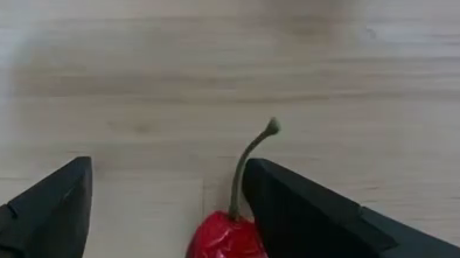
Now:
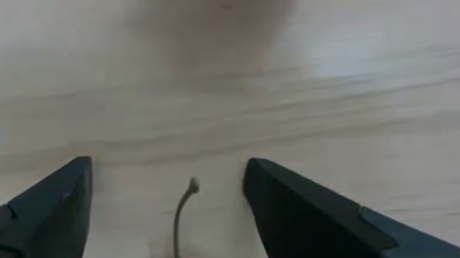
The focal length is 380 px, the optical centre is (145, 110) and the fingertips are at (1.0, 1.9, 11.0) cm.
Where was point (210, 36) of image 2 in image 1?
out of view
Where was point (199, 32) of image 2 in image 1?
out of view
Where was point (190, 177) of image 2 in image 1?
[270, 117]
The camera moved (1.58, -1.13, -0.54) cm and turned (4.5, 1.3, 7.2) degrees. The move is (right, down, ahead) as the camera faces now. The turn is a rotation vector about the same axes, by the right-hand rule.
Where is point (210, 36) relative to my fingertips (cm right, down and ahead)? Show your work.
Match in image 1: out of view, so can't triangulate
Estimated depth ≈ 9.9 cm
Right of the camera = (x - centre x) · depth / focal length = (210 - 145) · 9.9 / 380 = 1.7 cm
Down from the camera = (y - centre y) · depth / focal length = (36 - 110) · 9.9 / 380 = -1.9 cm
Offset = (right, down, depth) - fingertips = (1.7, -1.9, 9.9) - (1.0, 1.9, 11.0) = (0.7, -3.8, -1.1) cm
If I closed now, would that point be between the fingertips? no
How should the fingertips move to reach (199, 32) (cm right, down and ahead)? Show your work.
Match in image 1: out of view, so can't triangulate
Estimated depth ≈ 9.9 cm
Right of the camera = (x - centre x) · depth / focal length = (199 - 145) · 9.9 / 380 = 1.4 cm
Down from the camera = (y - centre y) · depth / focal length = (32 - 110) · 9.9 / 380 = -2.0 cm
Offset = (right, down, depth) - fingertips = (1.4, -2.0, 9.9) - (1.0, 1.9, 11.0) = (0.4, -3.9, -1.1) cm
If I closed now, would that point be between the fingertips? no
